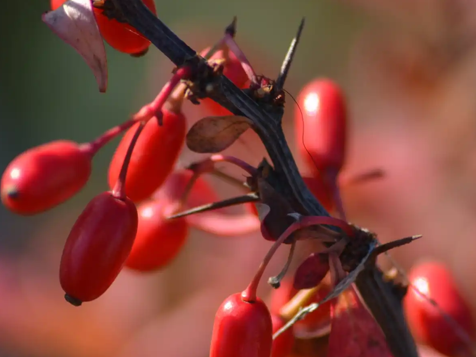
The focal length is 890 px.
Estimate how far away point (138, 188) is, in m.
0.081
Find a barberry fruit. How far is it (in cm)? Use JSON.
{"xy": [240, 351], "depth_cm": 7.4}
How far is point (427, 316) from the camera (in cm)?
10.1
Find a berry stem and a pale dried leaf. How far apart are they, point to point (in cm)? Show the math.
Berry stem: pixel (280, 241), depth: about 7.5 cm
Pale dried leaf: pixel (81, 32), depth: about 7.3 cm
Offset across the image: about 2.4 cm
Depth offset = 7.5 - 7.3 = 0.2 cm
Total distance = sqrt(offset across the image^2 + depth offset^2) = sqrt(2.4^2 + 0.2^2) = 2.4 cm
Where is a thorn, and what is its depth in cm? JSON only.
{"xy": [288, 58], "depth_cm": 8.0}
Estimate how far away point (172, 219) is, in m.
0.090
